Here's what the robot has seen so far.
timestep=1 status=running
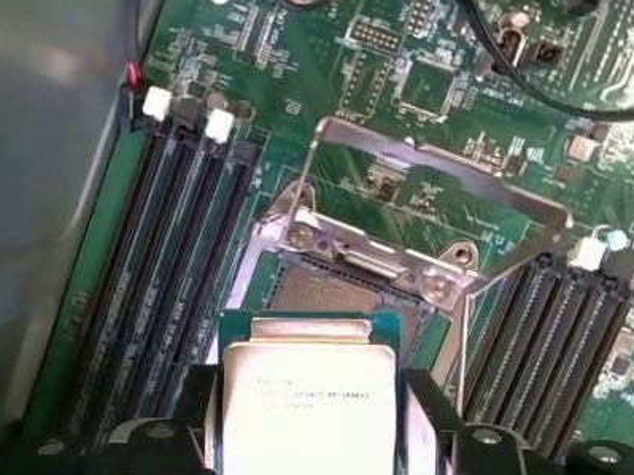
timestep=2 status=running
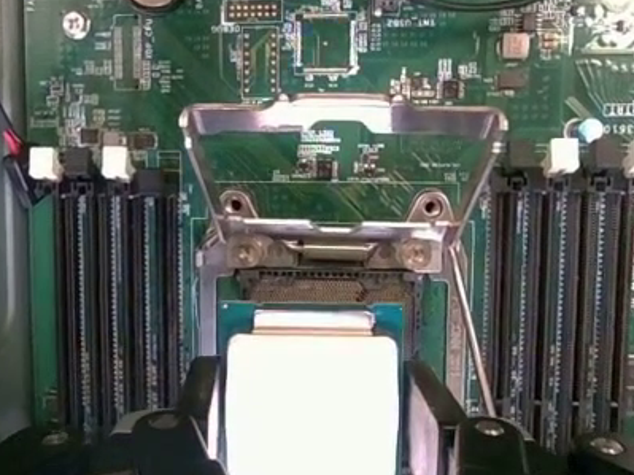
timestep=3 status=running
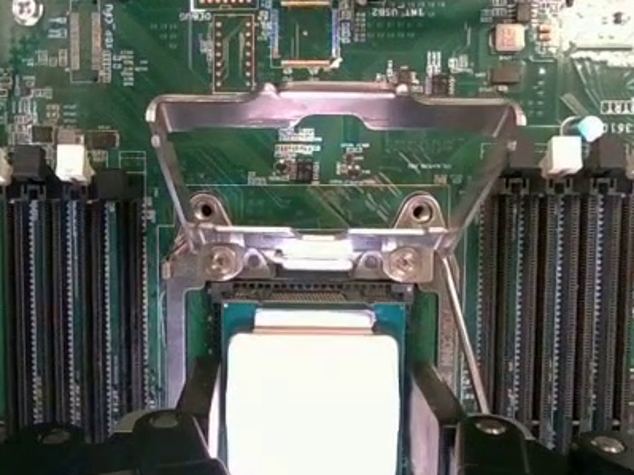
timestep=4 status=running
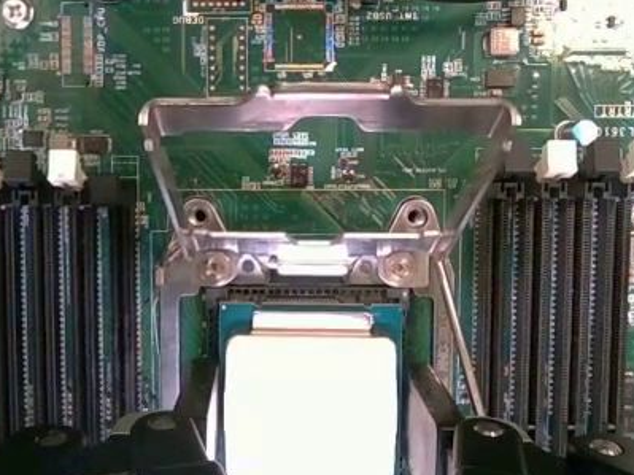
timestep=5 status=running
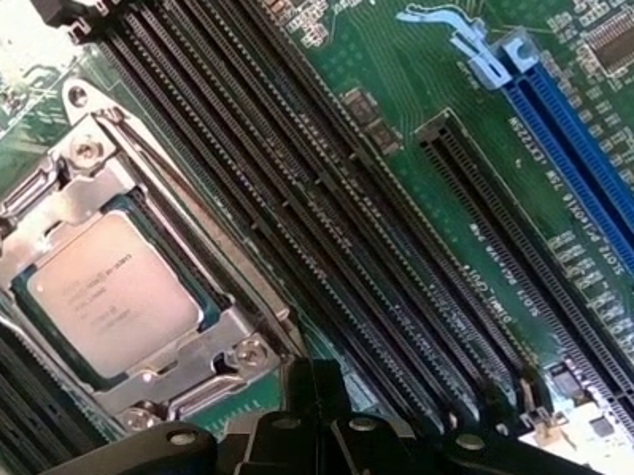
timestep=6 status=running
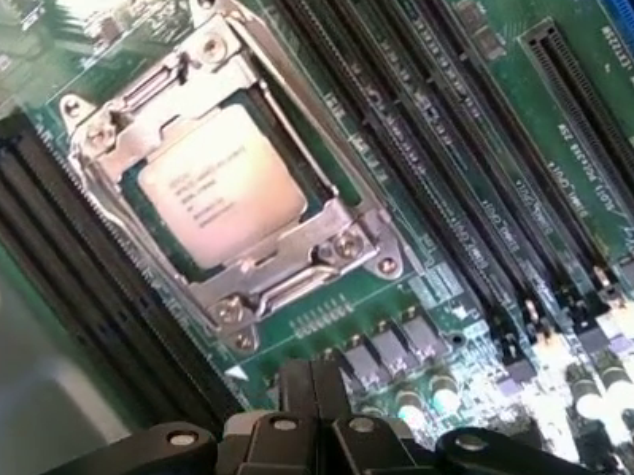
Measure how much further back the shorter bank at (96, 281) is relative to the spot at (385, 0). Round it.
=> 5 centimeters
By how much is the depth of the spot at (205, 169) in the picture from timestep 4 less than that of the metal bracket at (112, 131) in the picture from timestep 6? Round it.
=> 3 centimeters
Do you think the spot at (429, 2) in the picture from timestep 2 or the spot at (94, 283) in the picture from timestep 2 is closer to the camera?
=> The spot at (429, 2) in the picture from timestep 2
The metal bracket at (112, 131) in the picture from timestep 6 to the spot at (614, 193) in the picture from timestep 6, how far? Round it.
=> 15 centimeters
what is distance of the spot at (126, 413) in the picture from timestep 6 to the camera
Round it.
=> 23 centimeters
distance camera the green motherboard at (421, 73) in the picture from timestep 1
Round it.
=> 20 centimeters
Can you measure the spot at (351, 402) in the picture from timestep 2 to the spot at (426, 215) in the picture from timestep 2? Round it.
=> 6 centimeters
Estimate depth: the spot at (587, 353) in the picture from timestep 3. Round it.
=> 17 centimeters
